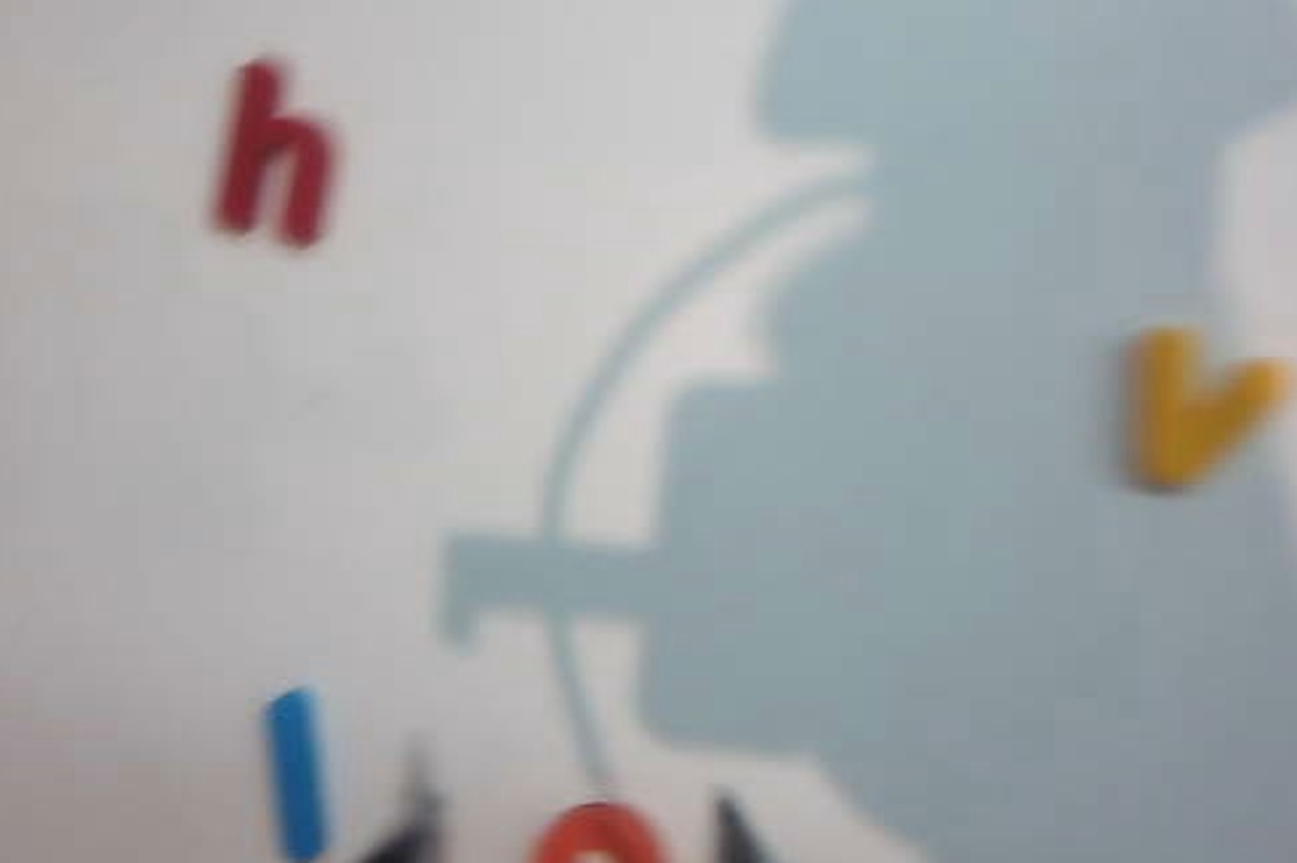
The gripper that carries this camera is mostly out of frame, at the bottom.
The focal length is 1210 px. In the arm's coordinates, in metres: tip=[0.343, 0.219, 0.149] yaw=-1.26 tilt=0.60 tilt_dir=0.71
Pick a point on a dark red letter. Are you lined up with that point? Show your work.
Dark red letter: at (264, 131)
Going straight down, the gripper lands at: (810, 576)
Gap right in the picture ≈ -0.099 m
Gap up in the picture ≈ 0.076 m
Picture right, in the arm's axes = (cos(yaw), sin(yaw)) = (cos(-1.26), sin(-1.26)) = (0.306, -0.952)
Picture up, in the arm's axes = (-sin(yaw), cos(yaw)) = (0.952, 0.306)
Move = gap right * picture right + gap up * picture up = -0.099 * (0.306, -0.952) + 0.076 * (0.952, 0.306) = (0.042, 0.118) m
Goal = tip + move = (0.343, 0.219) + (0.042, 0.118) = (0.385, 0.337) m
Distance to move = sqrt(0.042^2 + 0.118^2) = 0.125 m
Lined up (within 0.02 m)? 0.125 >= 0.02, so no
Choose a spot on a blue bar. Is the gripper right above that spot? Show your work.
Blue bar: at (294, 749)
Going straight down, the gripper lands at: (810, 576)
Gap right in the picture ≈ -0.094 m
Gap up in the picture ≈ -0.037 m
Picture right, in the arm's axes = (cos(yaw), sin(yaw)) = (cos(-1.26), sin(-1.26)) = (0.306, -0.952)
Picture up, in the arm's axes = (-sin(yaw), cos(yaw)) = (0.952, 0.306)
Move = gap right * picture right + gap up * picture up = -0.094 * (0.306, -0.952) + (-0.037) * (0.952, 0.306) = (-0.064, 0.078) m
Goal = tip + move = (0.343, 0.219) + (-0.064, 0.078) = (0.279, 0.297) m
Distance to move = sqrt((-0.064)^2 + 0.078^2) = 0.101 m
Lined up (within 0.02 m)? 0.101 >= 0.02, so no
